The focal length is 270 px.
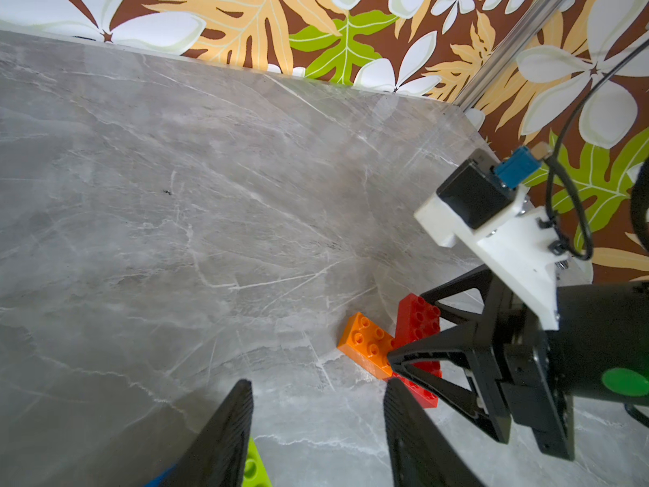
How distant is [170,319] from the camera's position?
0.672 feet

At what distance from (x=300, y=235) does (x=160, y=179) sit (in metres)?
0.14

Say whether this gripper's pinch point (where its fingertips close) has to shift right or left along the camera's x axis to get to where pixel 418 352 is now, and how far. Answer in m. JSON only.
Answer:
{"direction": "right", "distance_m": 0.068}

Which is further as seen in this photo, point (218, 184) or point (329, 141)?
point (329, 141)

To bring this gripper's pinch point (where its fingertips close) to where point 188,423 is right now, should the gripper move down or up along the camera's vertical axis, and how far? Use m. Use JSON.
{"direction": "down", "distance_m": 0.062}

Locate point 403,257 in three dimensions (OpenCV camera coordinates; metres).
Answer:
(0.097, 0.016, 0.341)

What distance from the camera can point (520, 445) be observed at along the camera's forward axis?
28.2 cm

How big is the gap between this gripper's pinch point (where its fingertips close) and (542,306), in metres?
0.13

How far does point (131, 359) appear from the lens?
18.4 centimetres

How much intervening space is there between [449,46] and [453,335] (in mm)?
594

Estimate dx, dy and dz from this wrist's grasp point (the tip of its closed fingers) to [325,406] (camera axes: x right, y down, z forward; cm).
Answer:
(0.3, 7.4, 12.6)

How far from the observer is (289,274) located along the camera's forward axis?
26.3 cm

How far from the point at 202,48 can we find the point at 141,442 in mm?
434

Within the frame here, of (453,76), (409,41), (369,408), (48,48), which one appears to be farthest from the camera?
(453,76)

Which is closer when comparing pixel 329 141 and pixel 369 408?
pixel 369 408

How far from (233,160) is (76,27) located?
0.790ft

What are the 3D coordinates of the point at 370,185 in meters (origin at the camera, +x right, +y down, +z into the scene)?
(0.063, -0.075, 0.380)

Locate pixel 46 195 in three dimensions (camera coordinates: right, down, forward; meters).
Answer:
(-0.218, -0.035, 0.208)

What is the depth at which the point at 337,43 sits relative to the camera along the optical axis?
17.84 inches

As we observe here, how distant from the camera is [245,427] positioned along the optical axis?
8.6cm

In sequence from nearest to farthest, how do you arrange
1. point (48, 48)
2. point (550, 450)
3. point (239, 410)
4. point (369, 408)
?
point (239, 410) < point (550, 450) < point (369, 408) < point (48, 48)

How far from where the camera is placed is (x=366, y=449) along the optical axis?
0.721ft

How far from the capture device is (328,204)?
33.0 centimetres

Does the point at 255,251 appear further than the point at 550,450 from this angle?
Yes

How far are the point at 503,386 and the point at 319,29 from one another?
0.48m

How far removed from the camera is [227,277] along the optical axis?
0.24 m

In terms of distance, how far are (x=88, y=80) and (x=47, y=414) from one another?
0.939ft
